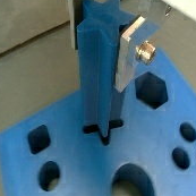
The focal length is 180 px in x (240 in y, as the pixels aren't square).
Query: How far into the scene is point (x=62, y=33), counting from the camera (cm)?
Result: Approx. 33.6 cm
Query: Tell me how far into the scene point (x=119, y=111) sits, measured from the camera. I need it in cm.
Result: Approx. 18.4 cm
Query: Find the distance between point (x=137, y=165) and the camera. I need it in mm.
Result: Approx. 186 mm
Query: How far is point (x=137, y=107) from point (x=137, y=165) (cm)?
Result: Approx. 5.3 cm
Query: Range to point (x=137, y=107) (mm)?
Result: Approx. 214 mm
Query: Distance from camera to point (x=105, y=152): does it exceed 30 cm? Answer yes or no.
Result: No
